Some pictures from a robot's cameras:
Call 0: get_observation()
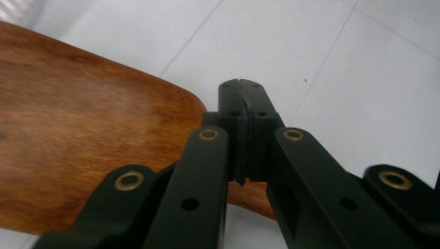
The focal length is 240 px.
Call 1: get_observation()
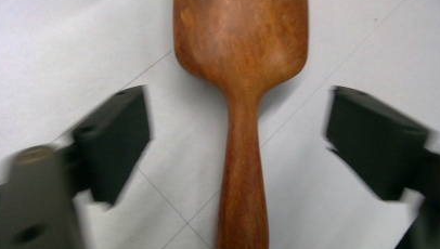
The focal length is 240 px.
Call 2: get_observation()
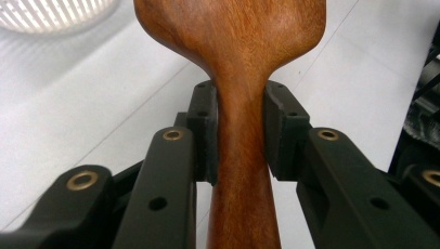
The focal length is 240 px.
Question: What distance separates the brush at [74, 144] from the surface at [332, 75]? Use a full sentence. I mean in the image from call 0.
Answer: A straight line from the brush at [74, 144] to the surface at [332, 75] would be 17.1 cm long.

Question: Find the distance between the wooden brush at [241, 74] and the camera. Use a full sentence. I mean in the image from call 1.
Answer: Measured from the camera, the wooden brush at [241, 74] is 13.4 cm away.

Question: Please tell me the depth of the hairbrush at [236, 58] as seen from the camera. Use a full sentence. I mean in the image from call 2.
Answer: The estimated depth of the hairbrush at [236, 58] from the camera is 8.8 cm.

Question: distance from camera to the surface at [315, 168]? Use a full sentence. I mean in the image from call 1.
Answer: The distance between the lens and the surface at [315, 168] is 16.1 cm.

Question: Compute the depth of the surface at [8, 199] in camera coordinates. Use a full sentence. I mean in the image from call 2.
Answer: Measured from the camera, the surface at [8, 199] is 14.9 cm away.

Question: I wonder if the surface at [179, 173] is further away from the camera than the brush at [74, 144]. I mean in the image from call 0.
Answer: no

